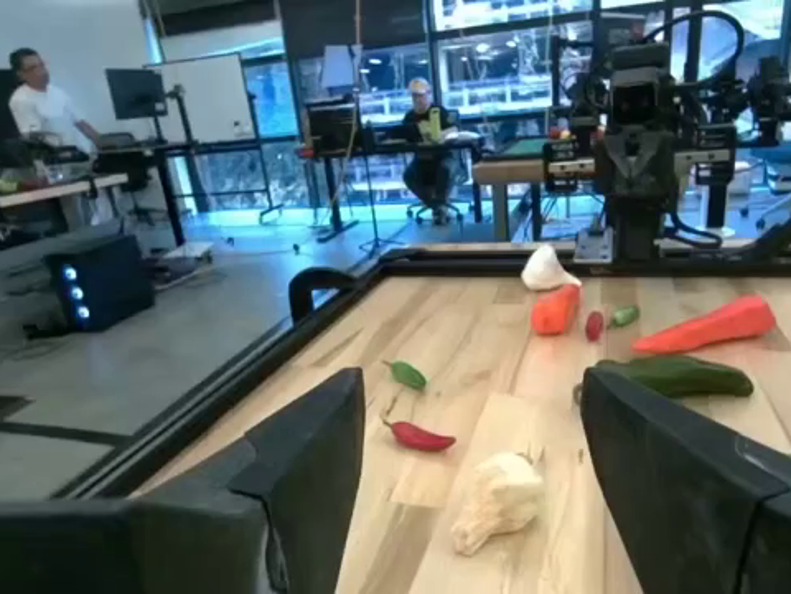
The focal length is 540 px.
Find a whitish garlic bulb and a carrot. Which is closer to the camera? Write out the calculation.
Whitish garlic bulb: pixel (505, 494), depth ≈ 30.6 cm
Carrot: pixel (742, 320), depth ≈ 50.0 cm
Depths: 30.6 < 50.0
Closer to the camera: whitish garlic bulb
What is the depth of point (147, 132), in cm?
403.5
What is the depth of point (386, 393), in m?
0.487
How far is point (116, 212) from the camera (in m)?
3.521
